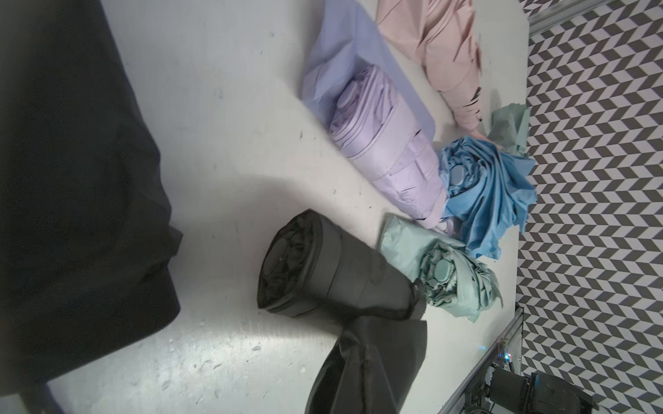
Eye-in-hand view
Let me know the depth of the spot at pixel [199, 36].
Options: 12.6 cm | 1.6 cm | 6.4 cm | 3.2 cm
12.6 cm

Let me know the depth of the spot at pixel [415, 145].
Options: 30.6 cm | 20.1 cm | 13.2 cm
20.1 cm

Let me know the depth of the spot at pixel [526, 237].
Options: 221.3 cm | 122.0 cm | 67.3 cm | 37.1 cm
67.3 cm

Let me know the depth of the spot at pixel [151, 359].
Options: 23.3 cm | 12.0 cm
12.0 cm

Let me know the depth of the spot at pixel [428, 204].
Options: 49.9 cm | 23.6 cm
23.6 cm

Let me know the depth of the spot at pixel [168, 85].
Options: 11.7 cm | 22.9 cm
11.7 cm

